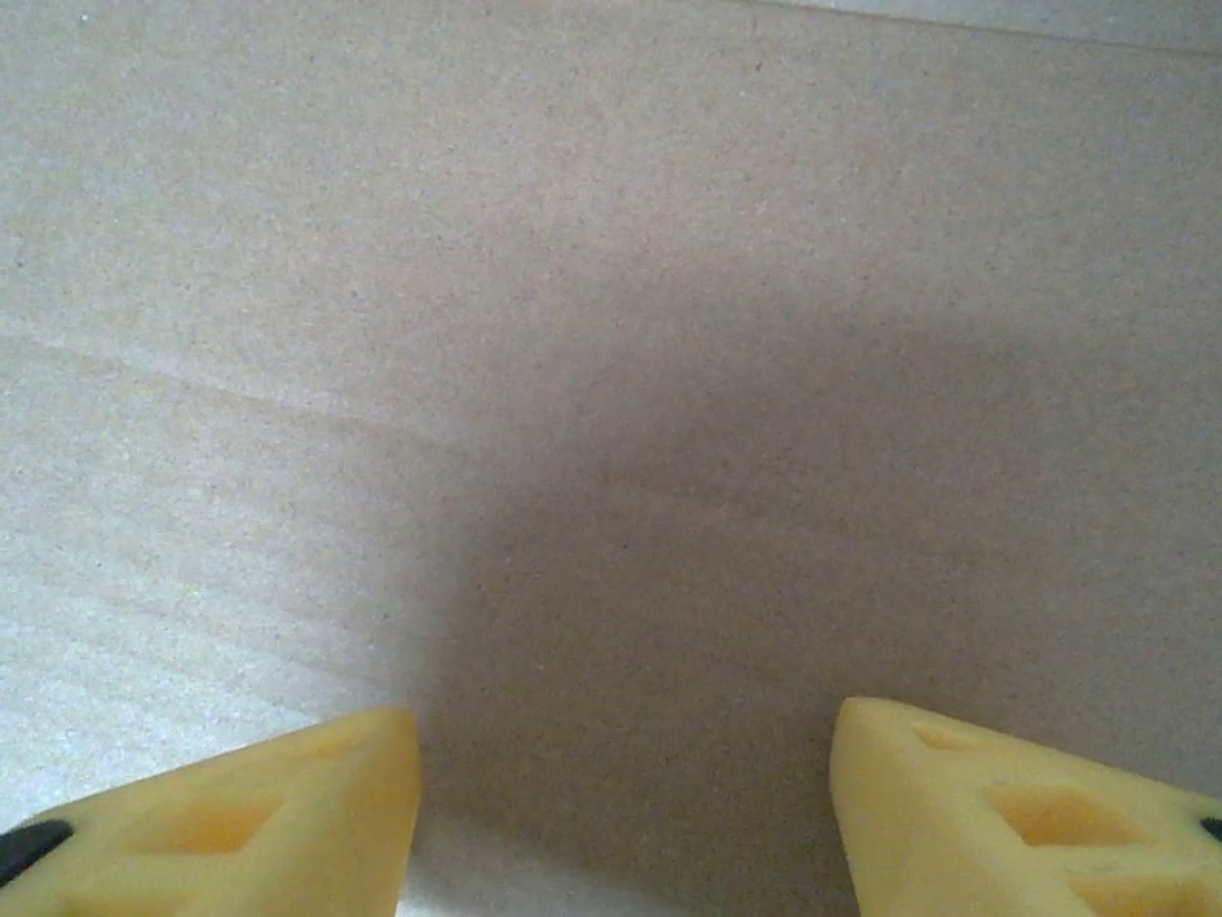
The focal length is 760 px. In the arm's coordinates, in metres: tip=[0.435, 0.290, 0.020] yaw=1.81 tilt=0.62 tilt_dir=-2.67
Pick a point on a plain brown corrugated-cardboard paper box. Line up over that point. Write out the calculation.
Plain brown corrugated-cardboard paper box: pixel (613, 386)
Spot straight below the gripper: (634, 734)
Gap right in the image ≈ -0.002 m
Gap up in the image ≈ 0.047 m
Image right, in the arm's axes = (cos(yaw), sin(yaw)) = (cos(1.81), sin(1.81)) = (-0.237, 0.972)
Image up, in the arm's axes = (-sin(yaw), cos(yaw)) = (-0.972, -0.237)
Move = gap right × image right + gap up × image up = -0.002 × (-0.237, 0.972) + 0.047 × (-0.972, -0.237) = (-0.045, -0.013) m
Target = tip + move = (0.435, 0.290) + (-0.045, -0.013) = (0.390, 0.277) m
Length of the move = √((-0.045)² + (-0.013)²) = 0.047 m
Lined up already (within 0.02 m)? 0.047 ≥ 0.02, so no
